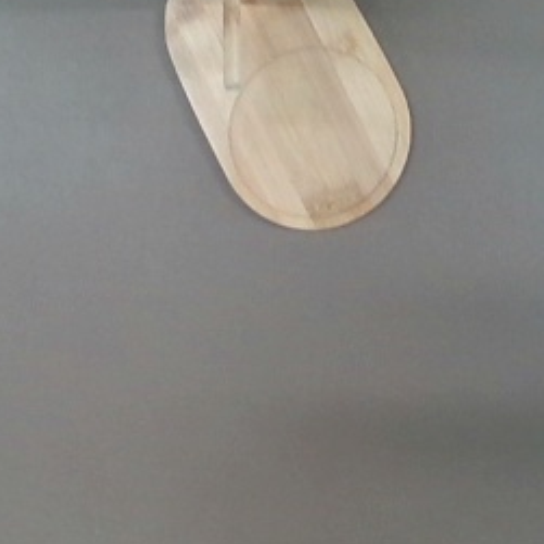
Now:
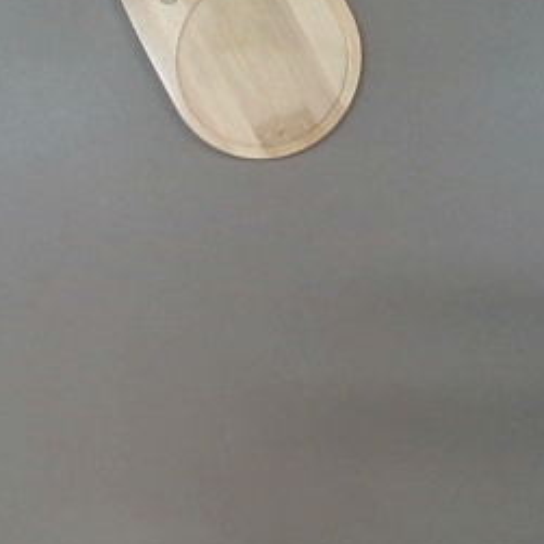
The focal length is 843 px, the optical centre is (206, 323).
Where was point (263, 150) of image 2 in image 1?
[311, 221]
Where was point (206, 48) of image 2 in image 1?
[259, 121]
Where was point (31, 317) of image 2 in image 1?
[77, 376]
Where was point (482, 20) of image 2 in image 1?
[530, 100]
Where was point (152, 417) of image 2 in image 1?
[193, 478]
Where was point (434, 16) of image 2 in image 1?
[483, 94]
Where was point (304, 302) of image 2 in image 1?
[347, 369]
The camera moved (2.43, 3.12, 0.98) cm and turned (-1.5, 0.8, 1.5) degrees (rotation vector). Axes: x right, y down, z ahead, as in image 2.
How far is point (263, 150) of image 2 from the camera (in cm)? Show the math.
Match in image 1: (311, 221)
Lens distortion: small
With the camera's turn undone = (311, 221) rotated by (1.5, -0.8, -1.5) degrees = (296, 196)
Disparity in y = 196 - 150 = 46 px
Pixels from centre = 196 - 323 = -127 px
Depth = (focal length · move down - pixels from centre · move ahead) / disparity = (843 · 3.12 - (-127) · 0.98) / 46 = (2630.16 - (-124.46)) / 46 = 2754.62 / 46 = 59.9 cm
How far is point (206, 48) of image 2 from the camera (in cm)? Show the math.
Match in image 1: (259, 121)
Lens distortion: small
With the camera's turn undone = (259, 121) rotated by (1.5, -0.8, -1.5) degrees = (242, 96)
Disparity in y = 96 - 48 = 48 px
Pixels from centre = 96 - 323 = -227 px
Depth = (focal length · move down - pixels from centre · move ahead) / disparity = (843 · 3.12 - (-227) · 0.98) / 48 = (2630.16 - (-222.46)) / 48 = 2852.62 / 48 = 59.4 cm
